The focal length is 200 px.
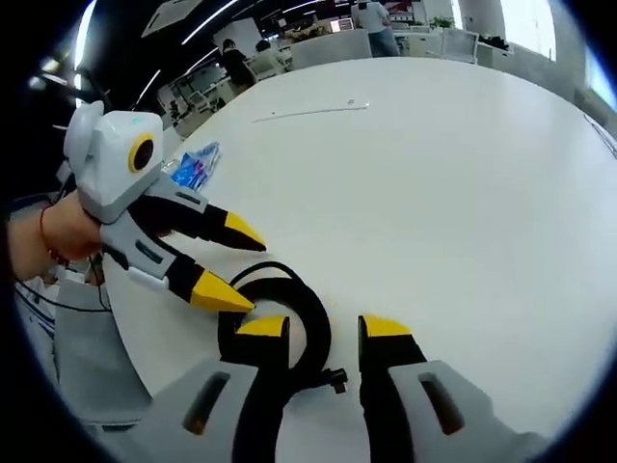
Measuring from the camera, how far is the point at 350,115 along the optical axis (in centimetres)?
32.2

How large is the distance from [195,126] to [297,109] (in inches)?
195.10

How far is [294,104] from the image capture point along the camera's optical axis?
17.34 inches

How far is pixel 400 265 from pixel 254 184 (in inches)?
8.67

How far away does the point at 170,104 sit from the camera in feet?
11.797

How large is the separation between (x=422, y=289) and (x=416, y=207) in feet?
0.261

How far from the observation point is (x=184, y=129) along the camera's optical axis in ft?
12.487

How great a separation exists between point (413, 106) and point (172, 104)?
19.915ft

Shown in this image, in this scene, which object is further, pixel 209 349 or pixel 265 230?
pixel 265 230

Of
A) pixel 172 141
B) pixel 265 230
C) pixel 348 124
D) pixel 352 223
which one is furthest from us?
pixel 172 141

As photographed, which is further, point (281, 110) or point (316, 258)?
point (281, 110)

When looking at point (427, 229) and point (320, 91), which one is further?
point (320, 91)

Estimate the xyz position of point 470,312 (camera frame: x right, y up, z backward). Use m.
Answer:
(0.114, -0.065, -0.111)

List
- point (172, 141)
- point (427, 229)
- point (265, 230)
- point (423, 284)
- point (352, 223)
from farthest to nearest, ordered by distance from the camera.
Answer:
1. point (172, 141)
2. point (265, 230)
3. point (352, 223)
4. point (427, 229)
5. point (423, 284)

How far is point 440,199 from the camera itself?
175mm

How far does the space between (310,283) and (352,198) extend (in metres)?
0.096

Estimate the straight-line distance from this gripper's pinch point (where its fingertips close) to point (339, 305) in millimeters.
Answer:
23

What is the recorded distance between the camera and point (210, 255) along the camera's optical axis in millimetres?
224

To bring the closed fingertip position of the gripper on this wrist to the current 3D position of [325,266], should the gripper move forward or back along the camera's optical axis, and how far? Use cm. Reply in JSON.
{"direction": "forward", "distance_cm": 4.5}

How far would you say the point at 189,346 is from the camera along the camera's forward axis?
0.516ft

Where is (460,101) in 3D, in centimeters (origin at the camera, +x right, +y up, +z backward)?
(27.9, 24.4, -27.4)

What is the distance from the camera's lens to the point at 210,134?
0.545 metres

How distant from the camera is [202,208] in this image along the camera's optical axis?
167 millimetres

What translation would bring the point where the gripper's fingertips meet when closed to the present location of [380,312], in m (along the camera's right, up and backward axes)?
(0.034, -0.009, -0.010)

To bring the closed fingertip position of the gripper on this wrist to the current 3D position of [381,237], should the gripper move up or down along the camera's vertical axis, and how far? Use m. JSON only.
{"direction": "up", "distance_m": 0.044}

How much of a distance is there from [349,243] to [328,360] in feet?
0.330

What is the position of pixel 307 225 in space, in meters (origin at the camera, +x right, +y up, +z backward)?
(-0.012, 0.000, -0.205)
